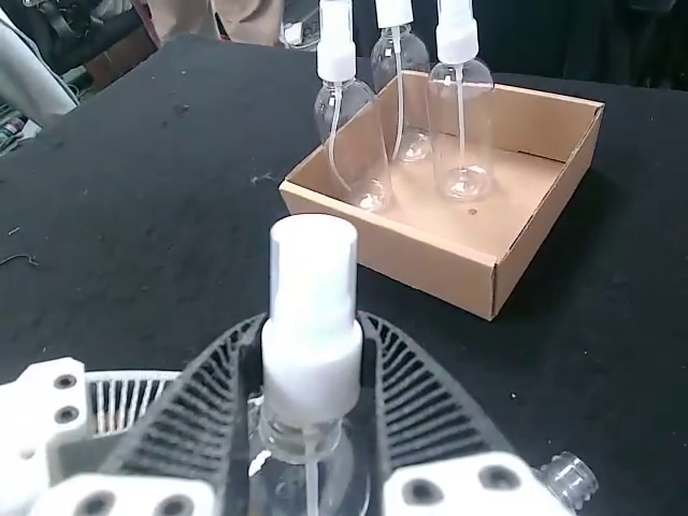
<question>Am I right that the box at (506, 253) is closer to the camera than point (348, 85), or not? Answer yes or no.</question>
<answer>yes</answer>
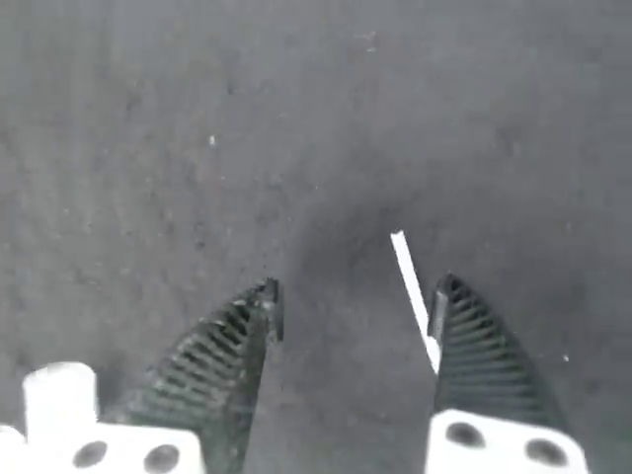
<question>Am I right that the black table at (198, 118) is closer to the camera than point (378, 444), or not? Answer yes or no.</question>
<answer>yes</answer>
